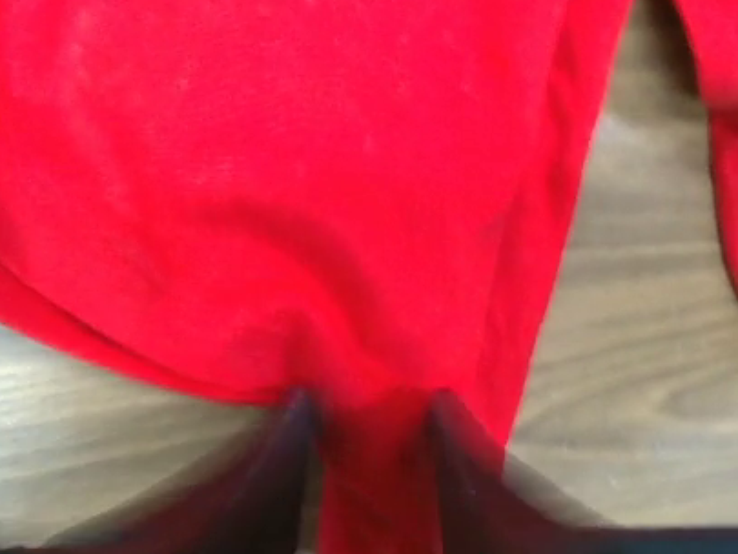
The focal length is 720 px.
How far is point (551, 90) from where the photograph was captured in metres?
0.158

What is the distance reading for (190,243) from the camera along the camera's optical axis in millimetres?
134

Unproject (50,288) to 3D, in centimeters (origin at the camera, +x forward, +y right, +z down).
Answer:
(12.7, -5.6, 0.2)

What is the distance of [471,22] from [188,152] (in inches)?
2.51

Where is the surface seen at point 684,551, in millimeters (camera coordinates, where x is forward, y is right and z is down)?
(31, 14, 12)

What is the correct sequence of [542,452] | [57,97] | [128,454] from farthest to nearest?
1. [542,452]
2. [128,454]
3. [57,97]

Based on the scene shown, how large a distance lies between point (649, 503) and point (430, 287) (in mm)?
93

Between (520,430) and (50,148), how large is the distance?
119 millimetres

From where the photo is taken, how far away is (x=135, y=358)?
5.41 inches

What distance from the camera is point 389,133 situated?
0.145 metres

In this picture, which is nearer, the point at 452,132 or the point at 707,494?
the point at 452,132

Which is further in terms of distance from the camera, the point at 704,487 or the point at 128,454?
the point at 704,487

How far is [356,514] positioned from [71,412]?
6.2cm

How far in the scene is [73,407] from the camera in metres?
0.142

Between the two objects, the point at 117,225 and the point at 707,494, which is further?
the point at 707,494

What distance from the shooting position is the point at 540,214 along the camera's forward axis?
0.161 metres

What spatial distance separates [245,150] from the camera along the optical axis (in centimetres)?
13.5

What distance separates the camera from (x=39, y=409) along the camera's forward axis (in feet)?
0.458

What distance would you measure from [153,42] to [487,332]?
8.9 centimetres

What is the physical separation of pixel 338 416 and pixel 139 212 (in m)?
0.055

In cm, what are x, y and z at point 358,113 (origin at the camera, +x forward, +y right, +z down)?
(14.3, -0.2, -3.2)

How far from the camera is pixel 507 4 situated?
149 millimetres

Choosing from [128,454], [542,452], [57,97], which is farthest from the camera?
[542,452]
